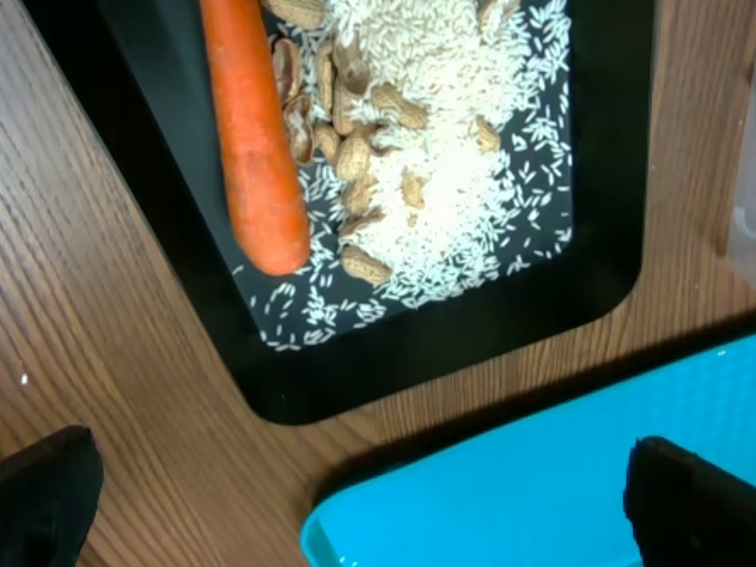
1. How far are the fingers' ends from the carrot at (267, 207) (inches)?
4.9
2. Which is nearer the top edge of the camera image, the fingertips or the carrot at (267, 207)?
the carrot at (267, 207)
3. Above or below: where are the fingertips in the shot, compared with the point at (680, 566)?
above
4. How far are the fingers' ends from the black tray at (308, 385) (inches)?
7.0
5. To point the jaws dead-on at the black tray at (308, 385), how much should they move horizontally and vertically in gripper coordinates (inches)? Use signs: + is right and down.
(-1.1, 3.9)
